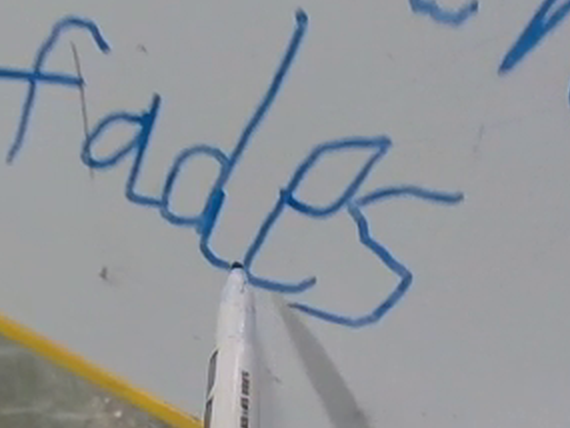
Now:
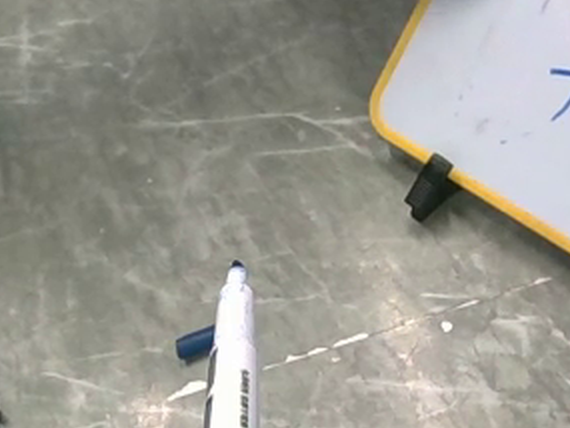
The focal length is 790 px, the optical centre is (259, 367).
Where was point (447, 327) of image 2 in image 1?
hidden
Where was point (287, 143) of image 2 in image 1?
hidden
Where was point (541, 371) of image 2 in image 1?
hidden
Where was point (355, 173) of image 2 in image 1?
hidden
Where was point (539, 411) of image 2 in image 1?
hidden
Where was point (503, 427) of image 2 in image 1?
hidden
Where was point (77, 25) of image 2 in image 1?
out of view
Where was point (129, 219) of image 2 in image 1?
out of view
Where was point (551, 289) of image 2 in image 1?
hidden
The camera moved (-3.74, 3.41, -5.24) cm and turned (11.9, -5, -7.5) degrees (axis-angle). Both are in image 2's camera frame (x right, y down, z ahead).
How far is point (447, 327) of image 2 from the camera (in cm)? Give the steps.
Match in image 1: hidden, so can't triangulate
Depth ≈ 41.9 cm
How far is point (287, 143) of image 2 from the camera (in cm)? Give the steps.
Match in image 1: hidden, so can't triangulate
Depth ≈ 48.8 cm
